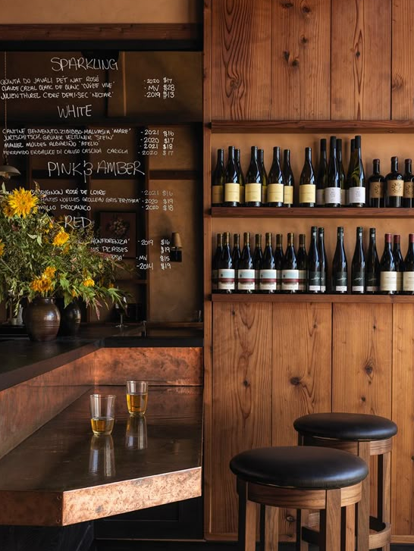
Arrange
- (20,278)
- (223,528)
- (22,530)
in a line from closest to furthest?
(22,530) < (20,278) < (223,528)

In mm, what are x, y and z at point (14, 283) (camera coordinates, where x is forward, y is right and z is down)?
(2508, -700, 28)

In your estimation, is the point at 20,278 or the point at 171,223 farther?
the point at 171,223

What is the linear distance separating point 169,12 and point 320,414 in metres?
2.14

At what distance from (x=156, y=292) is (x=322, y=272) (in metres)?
0.84

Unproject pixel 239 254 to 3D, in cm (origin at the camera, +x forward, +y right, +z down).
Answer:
(356, 17, -11)

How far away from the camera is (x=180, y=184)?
355cm

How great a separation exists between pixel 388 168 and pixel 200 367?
139 centimetres

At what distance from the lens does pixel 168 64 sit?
3.56 meters

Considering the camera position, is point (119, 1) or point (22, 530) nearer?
point (22, 530)

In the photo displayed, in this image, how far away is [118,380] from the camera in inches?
131

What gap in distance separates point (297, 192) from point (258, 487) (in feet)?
6.42

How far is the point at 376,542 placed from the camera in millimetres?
2740

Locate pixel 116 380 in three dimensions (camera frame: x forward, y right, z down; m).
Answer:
(3.34, -0.44, 0.51)

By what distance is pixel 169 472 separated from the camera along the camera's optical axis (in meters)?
1.56

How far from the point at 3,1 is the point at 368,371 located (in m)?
2.63

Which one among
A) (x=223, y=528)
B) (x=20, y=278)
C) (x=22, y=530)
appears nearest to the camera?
(x=22, y=530)

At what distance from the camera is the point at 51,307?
2.53 meters

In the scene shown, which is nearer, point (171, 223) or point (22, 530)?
point (22, 530)

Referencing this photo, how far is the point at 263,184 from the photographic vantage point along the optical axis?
3.57m

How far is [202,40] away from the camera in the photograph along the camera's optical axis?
3.52 meters

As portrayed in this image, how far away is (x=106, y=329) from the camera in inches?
136

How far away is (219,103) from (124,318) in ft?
3.91
